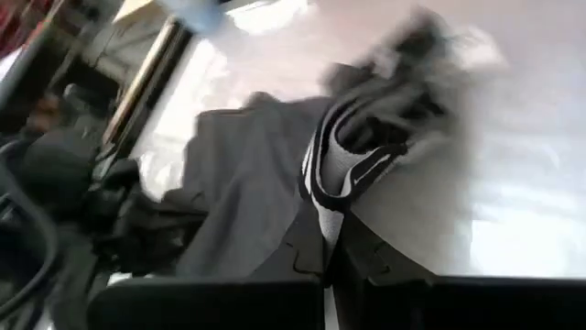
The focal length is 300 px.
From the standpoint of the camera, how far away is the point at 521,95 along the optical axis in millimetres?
167

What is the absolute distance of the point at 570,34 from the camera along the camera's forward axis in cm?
16.4

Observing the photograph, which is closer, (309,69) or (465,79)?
(465,79)

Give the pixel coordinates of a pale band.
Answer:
(334, 174)

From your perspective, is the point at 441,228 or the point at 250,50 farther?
the point at 250,50

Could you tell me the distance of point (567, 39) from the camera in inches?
6.48

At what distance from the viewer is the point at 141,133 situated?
20.73 inches

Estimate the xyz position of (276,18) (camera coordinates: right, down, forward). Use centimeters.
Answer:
(-2.2, -19.3, 38.7)

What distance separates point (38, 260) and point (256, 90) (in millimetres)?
250

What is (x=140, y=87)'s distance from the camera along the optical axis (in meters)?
0.515

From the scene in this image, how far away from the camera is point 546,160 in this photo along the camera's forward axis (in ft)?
0.486

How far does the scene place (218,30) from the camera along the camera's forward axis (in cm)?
49.3

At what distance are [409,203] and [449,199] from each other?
0.074 ft

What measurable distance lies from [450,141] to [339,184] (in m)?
0.118

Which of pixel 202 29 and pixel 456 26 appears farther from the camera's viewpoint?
pixel 202 29

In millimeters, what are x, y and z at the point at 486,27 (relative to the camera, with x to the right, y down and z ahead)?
(130, -93, 198)

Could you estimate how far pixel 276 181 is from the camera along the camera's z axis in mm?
251

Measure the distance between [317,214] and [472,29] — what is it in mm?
195
